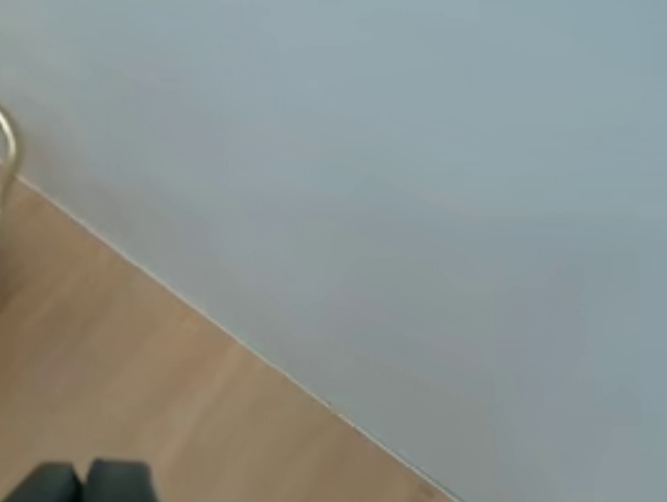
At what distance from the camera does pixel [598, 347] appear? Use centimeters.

The camera is 40.0 centimeters from pixel [598, 347].

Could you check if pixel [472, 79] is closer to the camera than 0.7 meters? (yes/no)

Yes.

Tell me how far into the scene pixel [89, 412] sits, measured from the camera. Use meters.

Around 0.521 meters.

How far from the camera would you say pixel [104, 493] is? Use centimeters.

About 10.7 centimeters.

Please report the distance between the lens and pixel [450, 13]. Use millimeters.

Pixel [450, 13] sits about 335 millimeters away.

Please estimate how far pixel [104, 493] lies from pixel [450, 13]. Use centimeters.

approx 26.0 centimeters

